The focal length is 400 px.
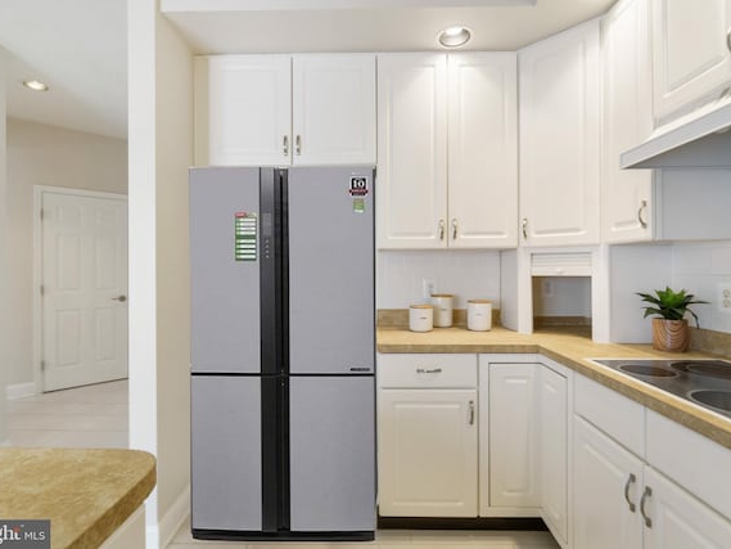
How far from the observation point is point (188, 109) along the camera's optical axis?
6.94 feet

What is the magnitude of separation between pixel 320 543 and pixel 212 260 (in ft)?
4.58

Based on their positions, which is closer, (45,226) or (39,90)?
(39,90)

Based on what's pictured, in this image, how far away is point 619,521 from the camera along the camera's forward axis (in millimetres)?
1205

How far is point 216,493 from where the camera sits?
1.84 m

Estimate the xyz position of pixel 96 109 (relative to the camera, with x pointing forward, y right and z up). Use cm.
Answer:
(367, -244, 150)

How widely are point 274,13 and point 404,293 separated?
1601 millimetres

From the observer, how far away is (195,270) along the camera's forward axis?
71.9 inches

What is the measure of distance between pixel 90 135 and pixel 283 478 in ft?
14.0

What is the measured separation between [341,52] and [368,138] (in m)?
0.49

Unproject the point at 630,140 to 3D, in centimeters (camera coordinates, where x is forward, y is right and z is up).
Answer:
(163, 110, 55)

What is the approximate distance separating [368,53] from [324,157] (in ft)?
2.01

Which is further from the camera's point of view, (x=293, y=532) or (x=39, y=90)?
(x=39, y=90)

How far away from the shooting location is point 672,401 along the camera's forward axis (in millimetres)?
1012

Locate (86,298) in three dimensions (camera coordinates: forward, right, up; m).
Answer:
(4.27, -2.94, -0.26)

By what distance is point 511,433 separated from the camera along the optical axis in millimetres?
1815

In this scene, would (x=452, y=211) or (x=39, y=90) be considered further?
(x=39, y=90)

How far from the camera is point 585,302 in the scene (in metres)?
2.32

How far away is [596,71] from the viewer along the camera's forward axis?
1.83 m

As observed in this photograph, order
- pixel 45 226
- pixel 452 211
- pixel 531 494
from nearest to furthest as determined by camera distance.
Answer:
pixel 531 494, pixel 452 211, pixel 45 226

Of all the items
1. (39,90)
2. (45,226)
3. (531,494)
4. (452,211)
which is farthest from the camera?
(45,226)

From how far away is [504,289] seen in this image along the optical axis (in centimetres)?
237

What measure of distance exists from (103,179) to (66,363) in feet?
6.48
